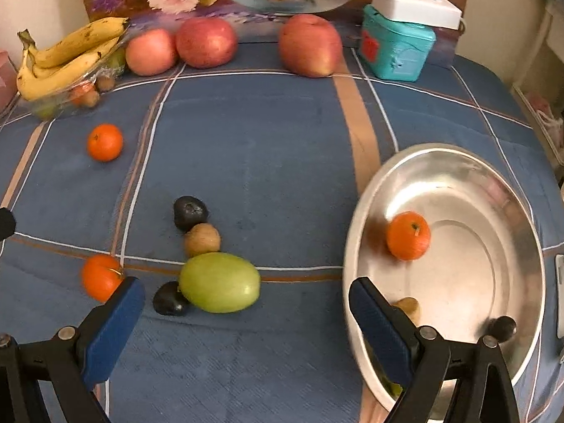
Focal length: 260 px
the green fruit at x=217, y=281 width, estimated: 50 millimetres
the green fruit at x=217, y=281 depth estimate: 143 millimetres
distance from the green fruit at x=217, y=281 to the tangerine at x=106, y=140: 175 millimetres
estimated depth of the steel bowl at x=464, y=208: 172 millimetres
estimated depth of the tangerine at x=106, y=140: 214 millimetres
